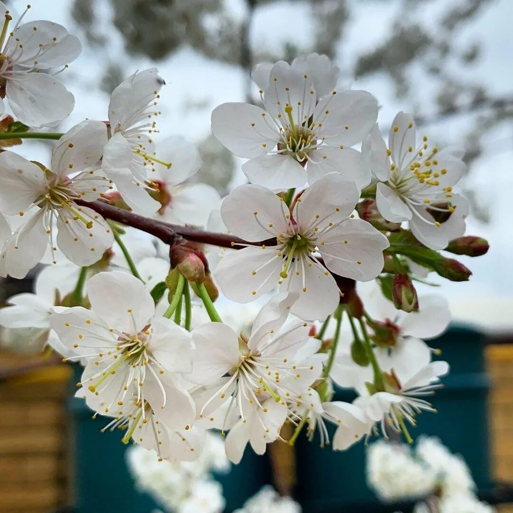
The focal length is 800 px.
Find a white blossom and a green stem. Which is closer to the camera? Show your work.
White blossom: pixel (256, 373), depth ≈ 15.2 cm
Green stem: pixel (334, 341), depth ≈ 17.6 cm
Depths: 15.2 < 17.6
Closer to the camera: white blossom
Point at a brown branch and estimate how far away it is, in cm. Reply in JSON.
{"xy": [168, 229], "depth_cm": 15.6}
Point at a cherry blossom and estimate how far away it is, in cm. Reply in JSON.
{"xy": [299, 244], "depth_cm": 15.2}
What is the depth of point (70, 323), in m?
0.144
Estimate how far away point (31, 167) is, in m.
0.142
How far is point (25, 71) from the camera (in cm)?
15.3
